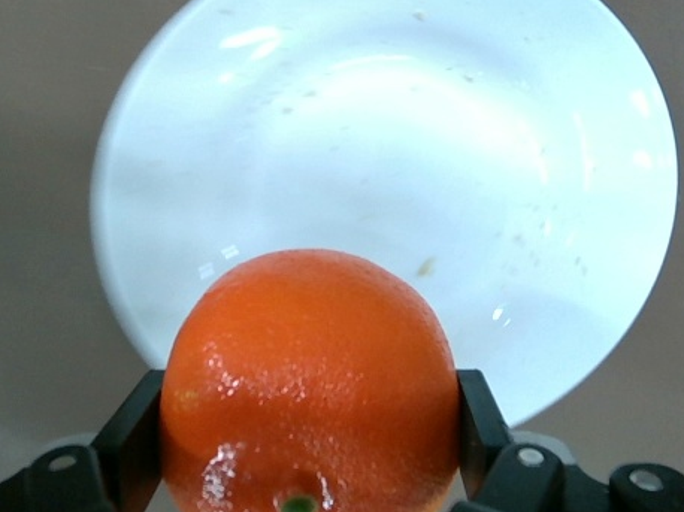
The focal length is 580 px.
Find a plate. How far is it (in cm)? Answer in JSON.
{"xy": [411, 99], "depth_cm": 22.7}
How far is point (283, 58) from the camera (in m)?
0.216
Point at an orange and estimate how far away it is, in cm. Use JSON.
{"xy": [311, 390], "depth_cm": 11.9}
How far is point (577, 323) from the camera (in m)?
0.250
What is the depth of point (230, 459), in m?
0.117
